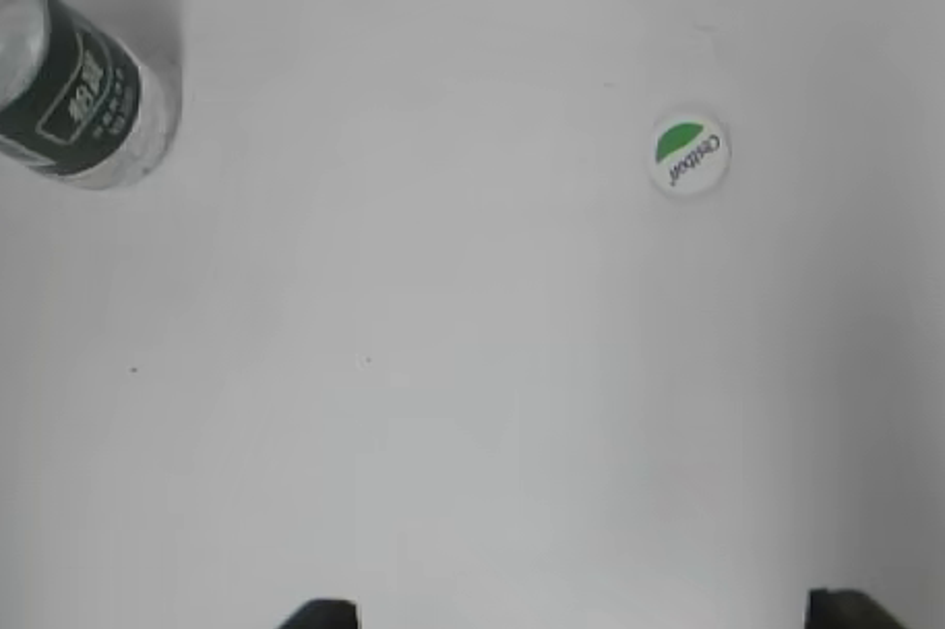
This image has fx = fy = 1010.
For the white cap at (691,143) to end up at the bottle, does it shift right or left? left
With the gripper camera view in mind, would the white cap at (691,143) be narrower than 1 cm? Yes or no? no
